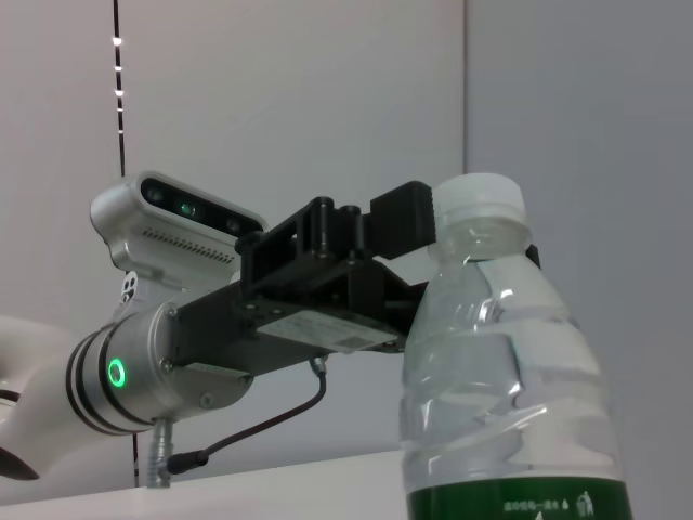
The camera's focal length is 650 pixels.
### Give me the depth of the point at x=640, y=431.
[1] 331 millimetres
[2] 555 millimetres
[2]

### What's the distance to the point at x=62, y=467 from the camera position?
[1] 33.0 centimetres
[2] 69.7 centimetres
[2]

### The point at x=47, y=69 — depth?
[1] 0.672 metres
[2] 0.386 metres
[1]

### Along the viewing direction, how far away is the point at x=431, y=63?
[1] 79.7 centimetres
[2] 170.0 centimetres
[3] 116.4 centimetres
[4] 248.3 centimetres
[1]

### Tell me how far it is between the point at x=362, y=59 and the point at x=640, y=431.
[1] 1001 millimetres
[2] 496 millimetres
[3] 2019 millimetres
[2]

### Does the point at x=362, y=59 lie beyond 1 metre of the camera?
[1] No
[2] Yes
[1]

